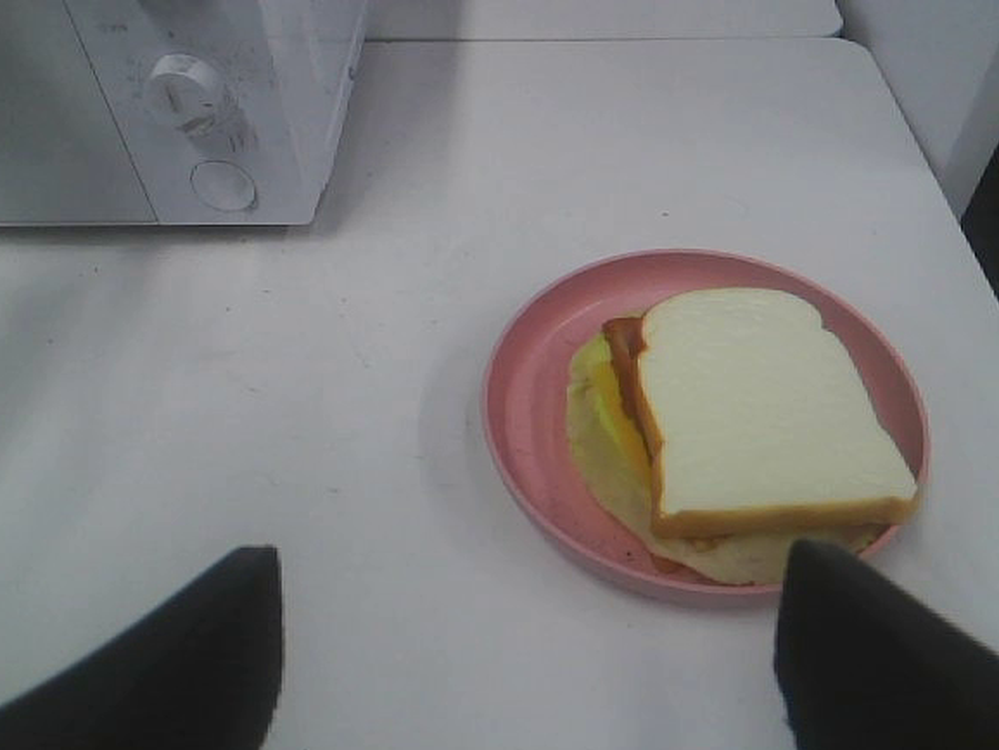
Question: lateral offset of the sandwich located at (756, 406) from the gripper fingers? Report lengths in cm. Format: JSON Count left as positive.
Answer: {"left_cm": -11}

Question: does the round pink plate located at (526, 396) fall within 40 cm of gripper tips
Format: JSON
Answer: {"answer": true}

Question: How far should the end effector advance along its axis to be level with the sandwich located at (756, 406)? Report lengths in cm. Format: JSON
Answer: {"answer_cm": 25}

